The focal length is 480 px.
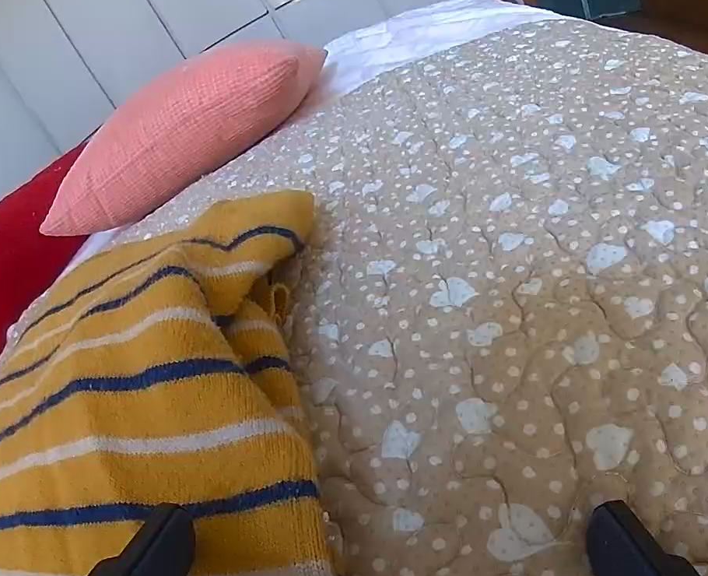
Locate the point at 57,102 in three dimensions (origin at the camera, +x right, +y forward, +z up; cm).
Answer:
(-139.7, 183.8, 93.7)

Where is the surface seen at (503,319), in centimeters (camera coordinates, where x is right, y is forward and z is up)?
(4.8, 15.0, -0.9)

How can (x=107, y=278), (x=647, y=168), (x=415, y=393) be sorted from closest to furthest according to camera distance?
(x=415, y=393), (x=647, y=168), (x=107, y=278)

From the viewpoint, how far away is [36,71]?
5.670ft

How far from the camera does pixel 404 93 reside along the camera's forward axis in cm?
42.1

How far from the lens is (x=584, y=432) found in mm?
106

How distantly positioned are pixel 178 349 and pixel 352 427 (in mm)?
59

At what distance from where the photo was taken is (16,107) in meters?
1.757

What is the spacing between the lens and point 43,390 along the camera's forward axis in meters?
0.154

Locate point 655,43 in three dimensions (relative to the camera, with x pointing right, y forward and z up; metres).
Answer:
(0.224, 0.284, 0.203)

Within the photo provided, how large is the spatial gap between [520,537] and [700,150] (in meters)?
0.179

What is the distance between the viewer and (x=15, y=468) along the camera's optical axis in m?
0.137

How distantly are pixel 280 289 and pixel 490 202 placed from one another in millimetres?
101

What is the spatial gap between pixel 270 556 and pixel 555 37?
0.464m

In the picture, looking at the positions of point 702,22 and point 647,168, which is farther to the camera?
point 702,22

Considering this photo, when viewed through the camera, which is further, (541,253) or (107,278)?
(107,278)

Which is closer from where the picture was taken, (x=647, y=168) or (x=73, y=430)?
(x=73, y=430)

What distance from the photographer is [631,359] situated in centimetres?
11.4

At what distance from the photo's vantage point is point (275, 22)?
1.721m

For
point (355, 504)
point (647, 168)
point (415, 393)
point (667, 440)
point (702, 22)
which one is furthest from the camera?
point (702, 22)

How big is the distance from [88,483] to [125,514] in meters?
0.019

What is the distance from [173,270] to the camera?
15.7 centimetres

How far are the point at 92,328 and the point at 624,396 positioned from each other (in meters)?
0.176
